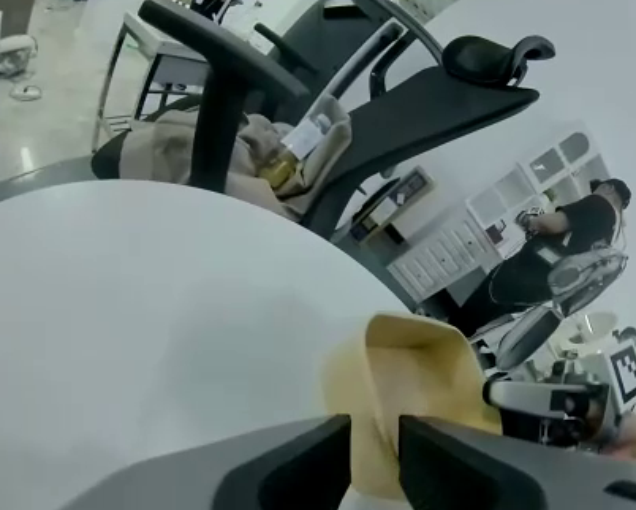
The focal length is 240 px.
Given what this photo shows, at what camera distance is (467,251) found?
148.6 centimetres

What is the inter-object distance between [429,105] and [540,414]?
0.571m

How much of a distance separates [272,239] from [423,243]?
1.637m

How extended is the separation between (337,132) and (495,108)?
33.9 cm

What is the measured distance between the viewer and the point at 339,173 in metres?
0.465

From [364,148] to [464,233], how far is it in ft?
4.399

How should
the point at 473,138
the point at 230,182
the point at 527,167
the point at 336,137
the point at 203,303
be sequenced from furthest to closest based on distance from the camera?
the point at 473,138 → the point at 527,167 → the point at 336,137 → the point at 230,182 → the point at 203,303

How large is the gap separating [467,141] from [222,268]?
7.247 ft

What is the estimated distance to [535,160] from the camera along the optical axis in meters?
1.346

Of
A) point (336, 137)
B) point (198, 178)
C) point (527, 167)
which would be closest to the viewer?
point (198, 178)

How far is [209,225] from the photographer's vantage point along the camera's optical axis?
16.9cm

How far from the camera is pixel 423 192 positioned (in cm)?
144.0

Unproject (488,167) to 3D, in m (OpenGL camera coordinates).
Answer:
(1.350, 0.802, -1.665)

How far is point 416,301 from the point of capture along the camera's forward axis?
5.790 feet

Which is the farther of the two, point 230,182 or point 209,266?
point 230,182

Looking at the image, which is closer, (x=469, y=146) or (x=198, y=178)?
(x=198, y=178)

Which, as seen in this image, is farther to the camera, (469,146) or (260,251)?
(469,146)

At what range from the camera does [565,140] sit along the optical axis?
46.40 inches

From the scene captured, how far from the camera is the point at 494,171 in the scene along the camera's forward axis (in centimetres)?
164.9

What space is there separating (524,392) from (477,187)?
212.2cm

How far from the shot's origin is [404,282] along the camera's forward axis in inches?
69.85

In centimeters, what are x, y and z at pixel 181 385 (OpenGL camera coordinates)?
(-7.3, -6.2, -10.6)

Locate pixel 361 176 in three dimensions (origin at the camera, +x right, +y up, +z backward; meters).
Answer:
(0.078, 0.151, -0.453)
